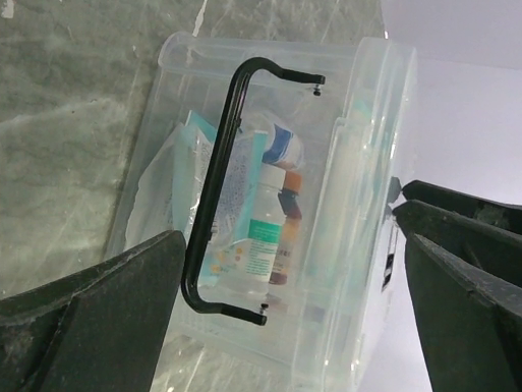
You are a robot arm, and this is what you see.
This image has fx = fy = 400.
What depth would a depth sensor at the camera report for the black handle in centimetres? -> 15.4 cm
Is the black handle located at the right of the gripper, in this picture? -> Nope
